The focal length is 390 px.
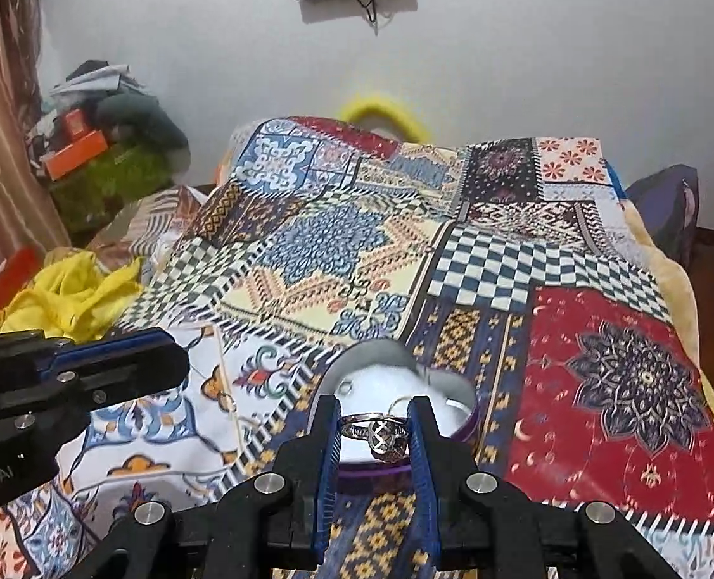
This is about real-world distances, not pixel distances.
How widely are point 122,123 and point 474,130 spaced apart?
1416 mm

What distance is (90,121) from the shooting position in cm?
122.7

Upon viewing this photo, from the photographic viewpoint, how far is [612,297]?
0.302m

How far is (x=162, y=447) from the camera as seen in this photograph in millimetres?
224

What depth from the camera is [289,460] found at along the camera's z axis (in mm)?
86

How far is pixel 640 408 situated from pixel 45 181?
6.438 ft

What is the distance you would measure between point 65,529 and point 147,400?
0.119m

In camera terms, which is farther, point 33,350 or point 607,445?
point 607,445

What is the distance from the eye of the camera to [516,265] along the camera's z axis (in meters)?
0.340

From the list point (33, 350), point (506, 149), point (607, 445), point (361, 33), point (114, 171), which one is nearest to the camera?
point (33, 350)

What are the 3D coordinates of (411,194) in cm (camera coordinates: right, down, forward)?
(8.0, -14.2, 57.0)

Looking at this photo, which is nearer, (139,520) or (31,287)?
(139,520)

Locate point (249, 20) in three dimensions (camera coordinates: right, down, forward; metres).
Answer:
(-0.413, -1.036, 1.201)

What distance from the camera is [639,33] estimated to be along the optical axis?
0.842 m

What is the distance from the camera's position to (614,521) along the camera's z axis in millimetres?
56

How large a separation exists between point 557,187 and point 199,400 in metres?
0.601

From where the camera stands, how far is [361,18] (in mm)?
1129
